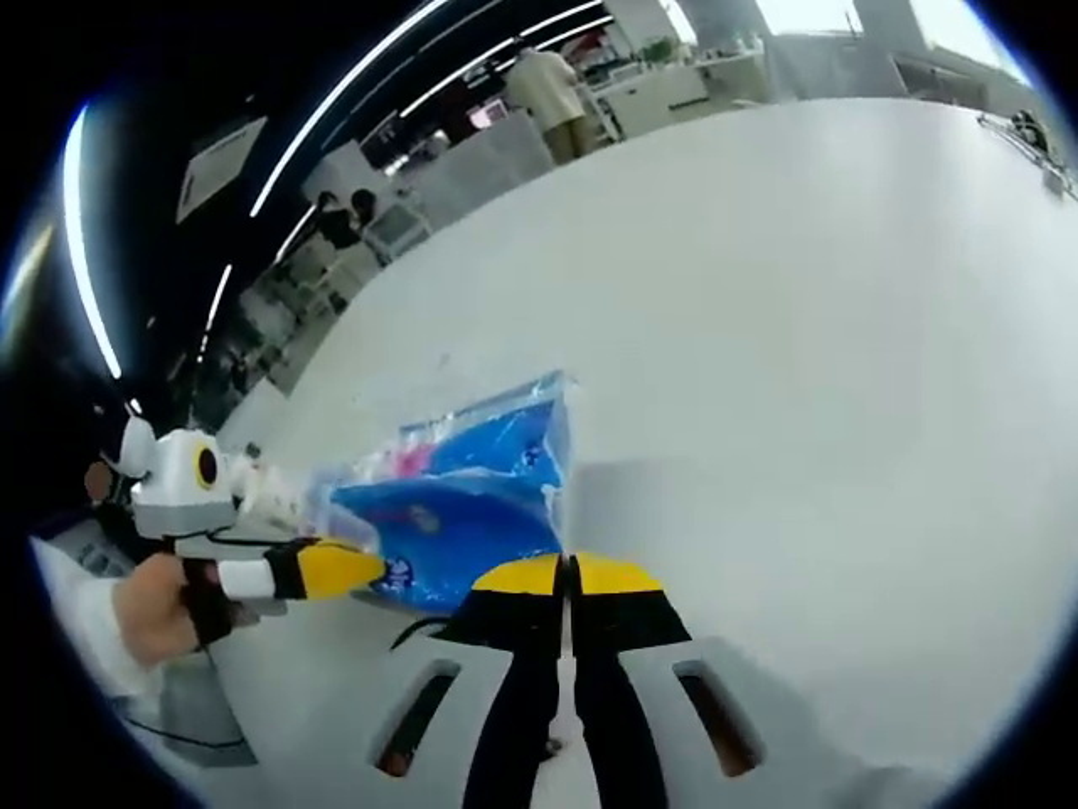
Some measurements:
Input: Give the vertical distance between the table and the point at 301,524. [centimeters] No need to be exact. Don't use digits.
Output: Two centimetres
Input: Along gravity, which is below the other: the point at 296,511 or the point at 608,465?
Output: The point at 608,465
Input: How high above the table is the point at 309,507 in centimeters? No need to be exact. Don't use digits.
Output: Two centimetres
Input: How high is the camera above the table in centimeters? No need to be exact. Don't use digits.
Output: Sixteen centimetres
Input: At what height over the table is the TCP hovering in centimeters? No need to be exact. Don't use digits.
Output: Four centimetres
